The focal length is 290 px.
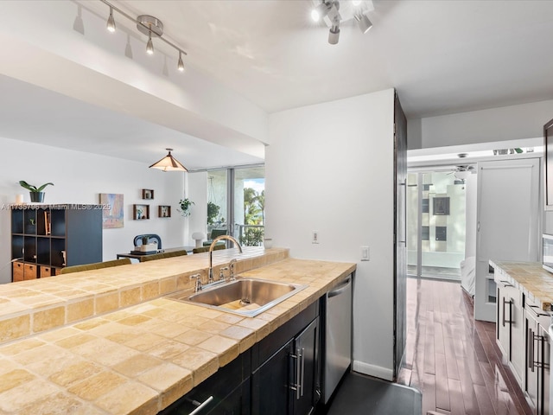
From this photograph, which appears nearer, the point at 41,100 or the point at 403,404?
the point at 403,404

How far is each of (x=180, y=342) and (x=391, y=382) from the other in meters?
2.07

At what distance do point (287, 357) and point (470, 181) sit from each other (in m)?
4.99

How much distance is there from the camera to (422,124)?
3082mm

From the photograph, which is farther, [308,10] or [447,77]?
[447,77]

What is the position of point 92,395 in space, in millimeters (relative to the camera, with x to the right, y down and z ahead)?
(-473, 482, 744)

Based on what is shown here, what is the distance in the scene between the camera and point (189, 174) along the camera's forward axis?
750 cm

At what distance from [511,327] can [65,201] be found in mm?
6433

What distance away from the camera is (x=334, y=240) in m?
2.68

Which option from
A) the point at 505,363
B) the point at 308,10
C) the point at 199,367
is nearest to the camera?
the point at 199,367

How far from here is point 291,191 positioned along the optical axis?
290 centimetres

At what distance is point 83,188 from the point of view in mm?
5453

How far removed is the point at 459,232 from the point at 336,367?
16.3 feet

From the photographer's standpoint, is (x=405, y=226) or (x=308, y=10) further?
(x=405, y=226)

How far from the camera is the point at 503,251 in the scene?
11.8 feet

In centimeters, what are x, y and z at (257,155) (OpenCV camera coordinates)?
(-23, -66, 365)

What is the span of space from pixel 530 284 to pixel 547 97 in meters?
1.69

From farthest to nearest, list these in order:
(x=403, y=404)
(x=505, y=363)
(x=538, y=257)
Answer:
(x=538, y=257) → (x=505, y=363) → (x=403, y=404)

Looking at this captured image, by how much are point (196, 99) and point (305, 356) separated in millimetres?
1869

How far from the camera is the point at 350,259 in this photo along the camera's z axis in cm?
261

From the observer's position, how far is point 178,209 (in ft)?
24.2

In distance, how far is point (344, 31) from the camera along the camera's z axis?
167 centimetres

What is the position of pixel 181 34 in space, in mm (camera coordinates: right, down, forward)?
(-551, -1008, 1688)
